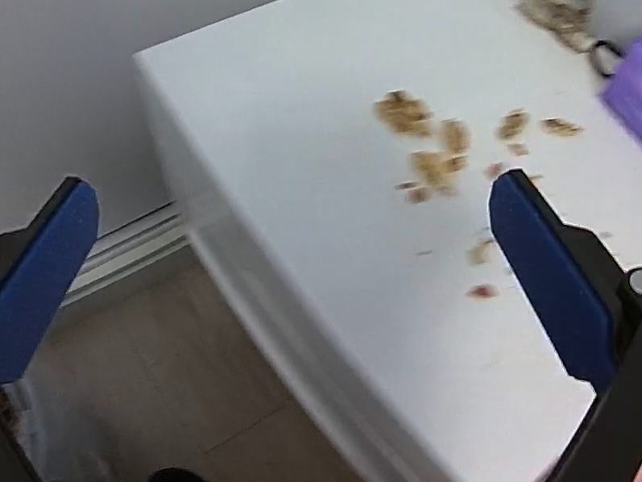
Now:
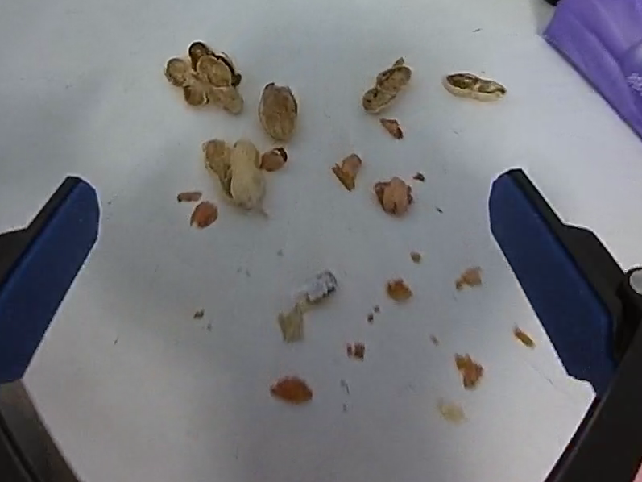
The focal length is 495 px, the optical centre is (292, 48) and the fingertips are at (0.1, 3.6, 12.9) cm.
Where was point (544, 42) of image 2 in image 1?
[602, 101]
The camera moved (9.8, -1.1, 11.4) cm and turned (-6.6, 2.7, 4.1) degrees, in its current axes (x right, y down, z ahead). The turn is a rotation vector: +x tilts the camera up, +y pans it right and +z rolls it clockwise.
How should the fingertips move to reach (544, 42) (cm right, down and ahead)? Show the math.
Match in image 1: (602, 101)
Lens distortion: too large to triangulate
Depth ≈ 22.9 cm
Right of the camera ≈ 12.9 cm
Down from the camera ≈ -0.3 cm
Offset = (right, down, depth) - fingertips = (12.9, -0.3, 22.9) - (0.1, 3.6, 12.9) = (12.8, -3.9, 10.0) cm
Is that point where the fingertips would close? no
